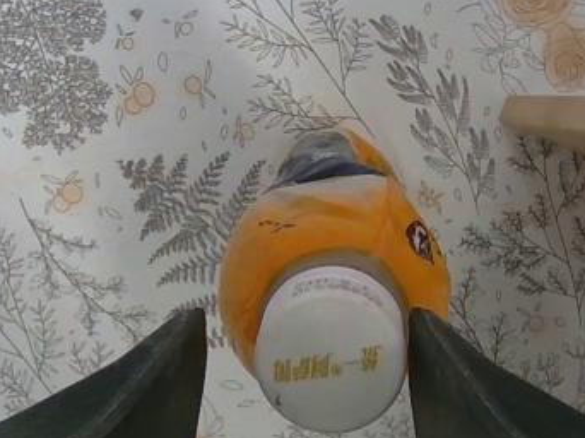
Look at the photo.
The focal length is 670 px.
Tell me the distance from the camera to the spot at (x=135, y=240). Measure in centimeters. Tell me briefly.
The camera is 34.0 centimetres from the spot at (x=135, y=240).
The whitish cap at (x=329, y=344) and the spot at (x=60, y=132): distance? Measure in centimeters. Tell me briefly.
23.8 centimetres or so.
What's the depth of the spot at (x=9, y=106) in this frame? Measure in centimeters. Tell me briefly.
Roughly 32.4 centimetres.
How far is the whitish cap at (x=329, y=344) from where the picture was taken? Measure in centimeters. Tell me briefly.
Roughly 13.2 centimetres.
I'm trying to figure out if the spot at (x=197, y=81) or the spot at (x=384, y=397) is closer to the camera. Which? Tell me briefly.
Looks like the spot at (x=384, y=397).
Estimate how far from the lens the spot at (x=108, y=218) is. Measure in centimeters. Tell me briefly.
It's about 33.7 centimetres away.
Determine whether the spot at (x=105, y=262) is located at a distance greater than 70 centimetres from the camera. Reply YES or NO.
NO.
